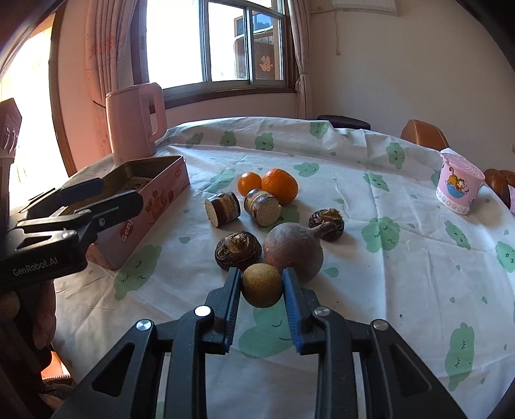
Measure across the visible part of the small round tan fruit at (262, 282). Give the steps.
True span ≈ 2.7 cm
Opposite edges: (262, 263), (262, 308)
Apparent span = 308 - 263 = 45 px
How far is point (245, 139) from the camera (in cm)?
42.1
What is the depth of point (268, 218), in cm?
20.8
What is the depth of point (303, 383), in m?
0.090
